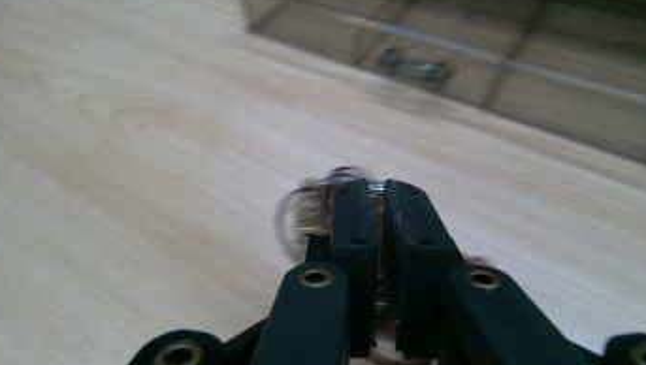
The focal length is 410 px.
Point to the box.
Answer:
[509,49]

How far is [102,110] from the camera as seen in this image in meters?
0.222

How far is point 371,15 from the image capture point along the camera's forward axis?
250mm

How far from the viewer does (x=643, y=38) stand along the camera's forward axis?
0.210m

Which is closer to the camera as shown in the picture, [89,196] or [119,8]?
[89,196]

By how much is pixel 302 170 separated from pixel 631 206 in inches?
5.23

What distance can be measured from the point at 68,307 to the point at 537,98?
218 mm

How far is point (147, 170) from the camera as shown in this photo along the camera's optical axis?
0.626 feet

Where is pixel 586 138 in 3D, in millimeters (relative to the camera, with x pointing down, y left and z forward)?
(-20, -116, 175)

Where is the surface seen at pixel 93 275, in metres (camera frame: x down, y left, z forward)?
(0.036, 0.088, 0.159)

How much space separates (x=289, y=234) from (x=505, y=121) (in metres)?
0.112

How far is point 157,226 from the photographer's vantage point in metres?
0.170

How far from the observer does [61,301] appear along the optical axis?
154 millimetres

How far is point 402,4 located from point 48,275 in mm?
232

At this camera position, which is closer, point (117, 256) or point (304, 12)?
point (117, 256)

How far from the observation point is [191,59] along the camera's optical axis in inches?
9.56

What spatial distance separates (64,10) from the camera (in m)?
0.300

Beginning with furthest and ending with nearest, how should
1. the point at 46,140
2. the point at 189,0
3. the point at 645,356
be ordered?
1. the point at 189,0
2. the point at 46,140
3. the point at 645,356

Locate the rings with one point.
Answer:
[307, 215]
